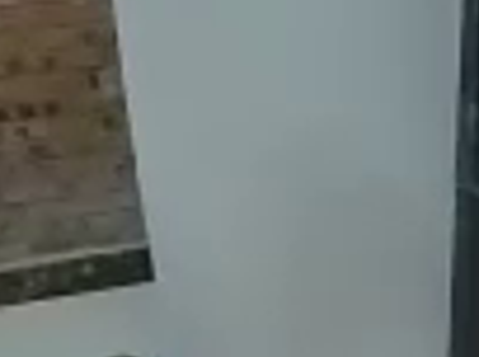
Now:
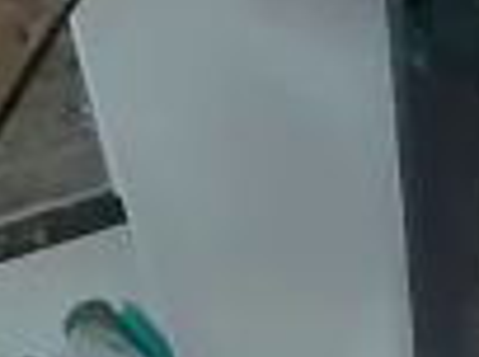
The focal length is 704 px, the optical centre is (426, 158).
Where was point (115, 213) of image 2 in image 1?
[148, 272]
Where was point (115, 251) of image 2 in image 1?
[150, 308]
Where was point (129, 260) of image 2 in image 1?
[161, 321]
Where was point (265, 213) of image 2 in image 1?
[303, 325]
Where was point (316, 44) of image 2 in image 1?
[379, 159]
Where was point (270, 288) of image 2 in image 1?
out of view
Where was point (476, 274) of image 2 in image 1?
out of view
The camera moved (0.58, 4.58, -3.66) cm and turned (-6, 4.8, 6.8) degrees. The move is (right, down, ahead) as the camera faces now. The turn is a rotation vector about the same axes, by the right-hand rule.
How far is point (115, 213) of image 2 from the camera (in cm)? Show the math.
In image 1: (148, 272)
Lens distortion: too large to triangulate
Estimated depth ~ 179.4 cm
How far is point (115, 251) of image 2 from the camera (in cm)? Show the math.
In image 1: (150, 308)
Lens distortion: too large to triangulate
Estimated depth ~ 170.2 cm
